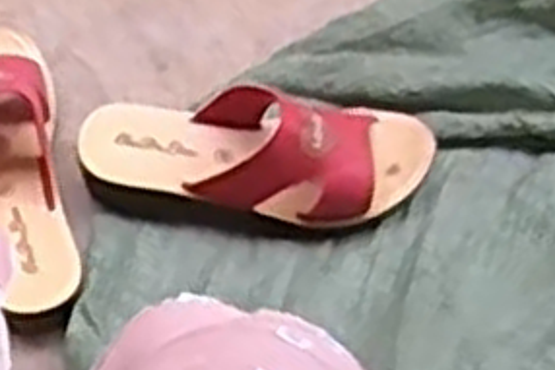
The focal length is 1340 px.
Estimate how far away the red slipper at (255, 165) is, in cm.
86.0
